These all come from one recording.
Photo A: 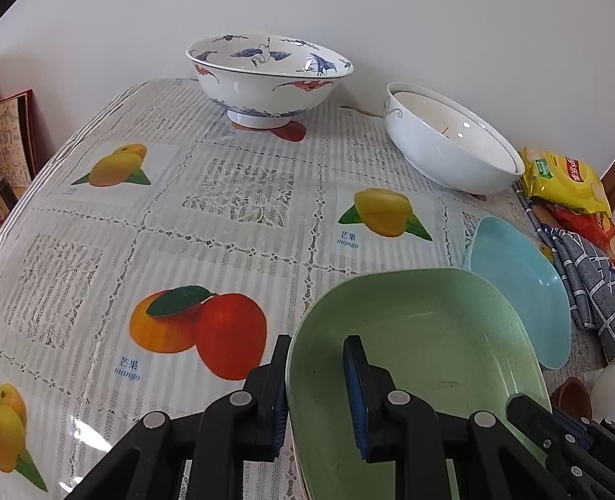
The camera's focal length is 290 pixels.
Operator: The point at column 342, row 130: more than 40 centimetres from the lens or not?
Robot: No.
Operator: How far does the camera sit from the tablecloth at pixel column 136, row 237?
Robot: Around 17.6 centimetres.
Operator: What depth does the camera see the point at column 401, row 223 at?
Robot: Around 23.3 centimetres.
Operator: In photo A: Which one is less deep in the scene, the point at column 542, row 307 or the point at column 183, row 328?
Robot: The point at column 183, row 328.
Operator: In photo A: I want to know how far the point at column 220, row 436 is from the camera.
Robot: Around 5.8 centimetres.
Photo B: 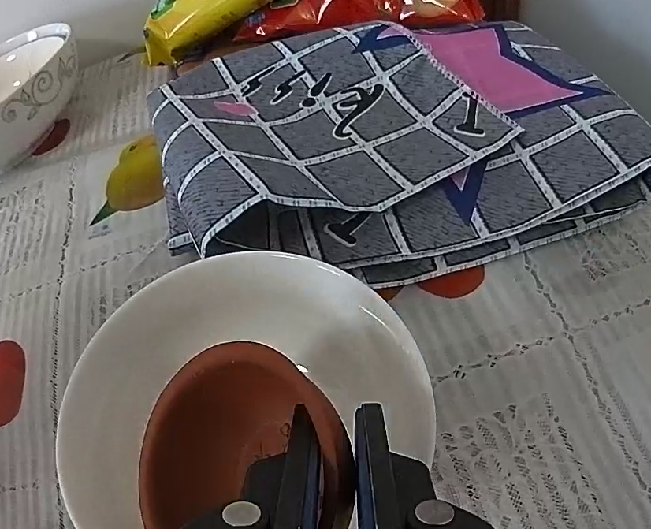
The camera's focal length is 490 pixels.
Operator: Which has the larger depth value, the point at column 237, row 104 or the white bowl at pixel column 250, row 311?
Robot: The point at column 237, row 104.
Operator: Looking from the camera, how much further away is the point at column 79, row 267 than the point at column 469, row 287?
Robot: Around 4.1 centimetres.
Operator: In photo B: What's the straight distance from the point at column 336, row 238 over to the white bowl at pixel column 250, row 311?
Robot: Around 6.2 centimetres.
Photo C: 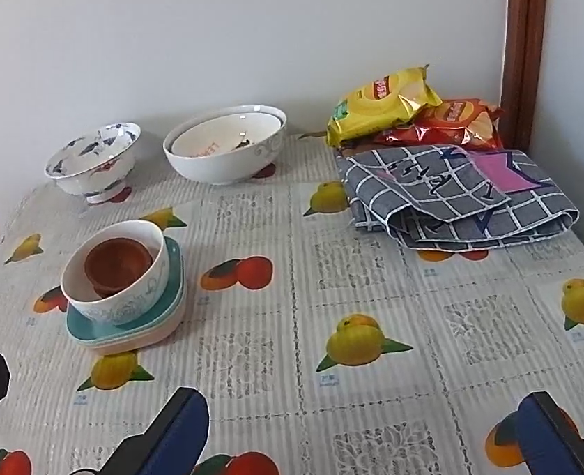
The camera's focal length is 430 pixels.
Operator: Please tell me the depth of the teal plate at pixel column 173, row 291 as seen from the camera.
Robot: Around 41.1 centimetres.
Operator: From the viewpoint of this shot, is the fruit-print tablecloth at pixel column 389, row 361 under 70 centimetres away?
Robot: Yes.
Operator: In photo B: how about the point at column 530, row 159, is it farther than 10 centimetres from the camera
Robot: Yes.
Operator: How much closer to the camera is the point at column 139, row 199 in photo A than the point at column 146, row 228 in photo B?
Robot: 7.5 centimetres.
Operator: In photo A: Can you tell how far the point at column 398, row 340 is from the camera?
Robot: Around 14.2 centimetres.
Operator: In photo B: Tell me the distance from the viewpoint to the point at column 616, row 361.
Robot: Around 18.7 centimetres.
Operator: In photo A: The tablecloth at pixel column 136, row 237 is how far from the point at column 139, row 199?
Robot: Around 3.9 centimetres.
